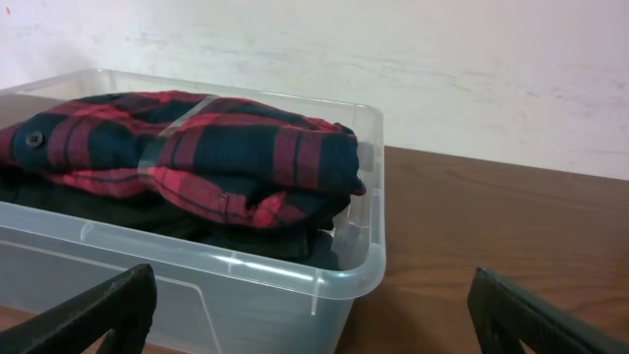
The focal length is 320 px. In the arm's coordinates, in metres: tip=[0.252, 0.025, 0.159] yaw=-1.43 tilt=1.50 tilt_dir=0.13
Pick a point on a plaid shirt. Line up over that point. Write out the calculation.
Plaid shirt: pixel (196, 148)
Spot straight below the gripper: below the image
Gap right in the image ≈ -0.075 m
Gap up in the image ≈ 0.125 m
Image right, in the arm's axes = (cos(yaw), sin(yaw)) = (cos(-1.43), sin(-1.43)) = (0.140, -0.990)
Image up, in the arm's axes = (-sin(yaw), cos(yaw)) = (0.990, 0.140)
Move = gap right × image right + gap up × image up = -0.075 × (0.140, -0.990) + 0.125 × (0.990, 0.140) = (0.113, 0.092) m
Goal = tip + move = (0.252, 0.025) + (0.113, 0.092) = (0.365, 0.117) m
Length of the move = √(0.113² + 0.092²) = 0.146 m
Already lined up (within 0.02 m)? 0.146 ≥ 0.02, so no
